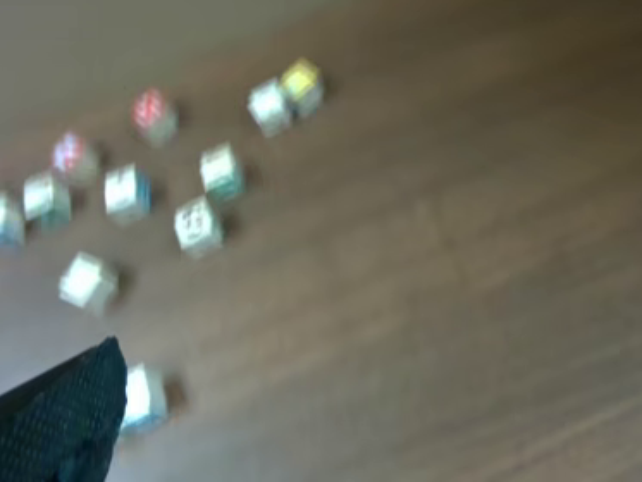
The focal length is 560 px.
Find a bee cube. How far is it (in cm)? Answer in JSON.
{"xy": [198, 229], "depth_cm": 50.1}
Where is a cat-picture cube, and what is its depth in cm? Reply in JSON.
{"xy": [45, 190], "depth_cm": 54.8}
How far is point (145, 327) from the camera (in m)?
0.489
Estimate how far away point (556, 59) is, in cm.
57.9
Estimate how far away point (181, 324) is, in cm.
48.6
